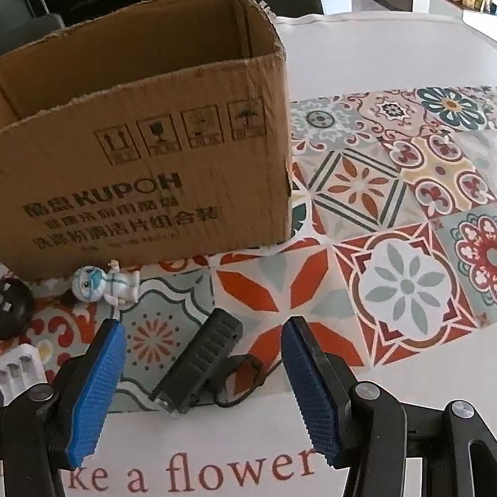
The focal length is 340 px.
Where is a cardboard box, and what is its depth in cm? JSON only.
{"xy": [130, 136], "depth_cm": 15.9}
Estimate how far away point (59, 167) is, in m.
0.171
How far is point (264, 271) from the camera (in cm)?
24.3
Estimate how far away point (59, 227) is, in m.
0.216
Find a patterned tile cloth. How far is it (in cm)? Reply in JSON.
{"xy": [442, 209], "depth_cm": 23.8}
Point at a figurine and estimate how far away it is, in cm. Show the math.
Pixel: (90, 284)
Edge pixels: (72, 276), (139, 287)
Size in pixels = √((139 - 72)² + (287 - 276)²) = 68 px
Actual size ≈ 5.0 cm
Distance = focal length · actual size / size in pixels = 340 · 5.0 / 68 = 25.0 cm
